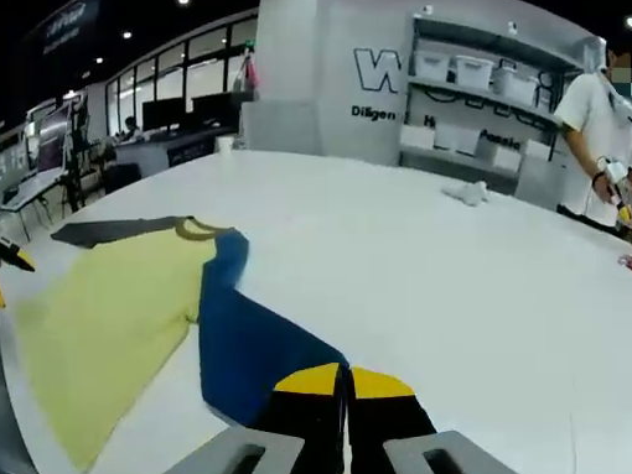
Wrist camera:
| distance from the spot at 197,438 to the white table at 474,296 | 37.5 cm. |
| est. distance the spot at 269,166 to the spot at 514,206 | 86.6 cm. |
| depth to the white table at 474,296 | 31.9 cm. |
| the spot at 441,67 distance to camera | 149.2 cm. |
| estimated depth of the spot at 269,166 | 90.2 cm. |
